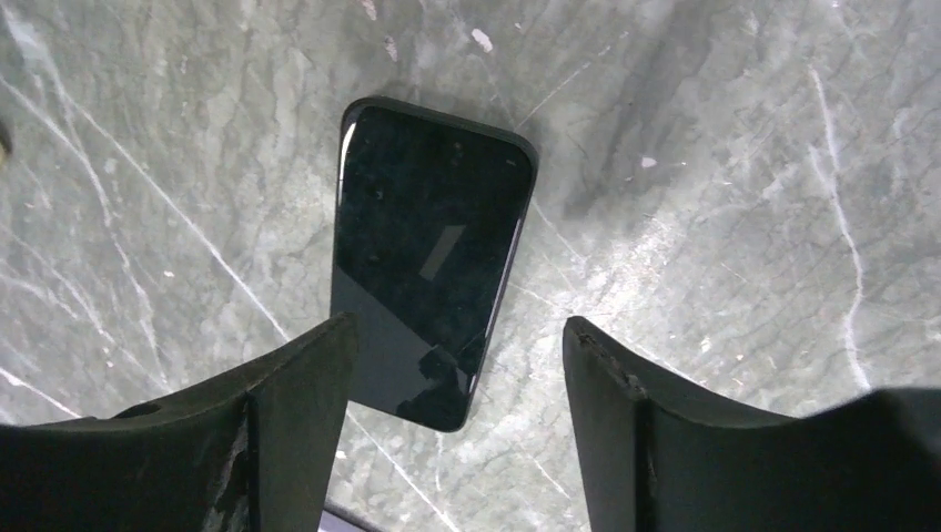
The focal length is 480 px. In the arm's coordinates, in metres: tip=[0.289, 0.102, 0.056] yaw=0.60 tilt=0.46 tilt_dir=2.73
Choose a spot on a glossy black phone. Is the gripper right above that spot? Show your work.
Glossy black phone: at (433, 255)
Spot straight below the gripper: (491, 265)
Offset right in the picture ~ -0.023 m
Offset up in the picture ~ 0.001 m
Picture right, in the arm's axes = (cos(yaw), sin(yaw)) = (cos(0.60), sin(0.60)) = (0.825, 0.565)
Picture up, in the arm's axes = (-sin(yaw), cos(yaw)) = (-0.565, 0.825)
Move = offset right * picture right + offset up * picture up = -0.023 * (0.825, 0.565) + 0.001 * (-0.565, 0.825) = (-0.020, -0.012) m
Goal = tip + move = (0.289, 0.102) + (-0.020, -0.012) = (0.269, 0.090) m
Length of the move = sqrt((-0.020)**2 + (-0.012)**2) = 0.023 m
Lined up (within 0.02 m)? 0.023 >= 0.02, so no
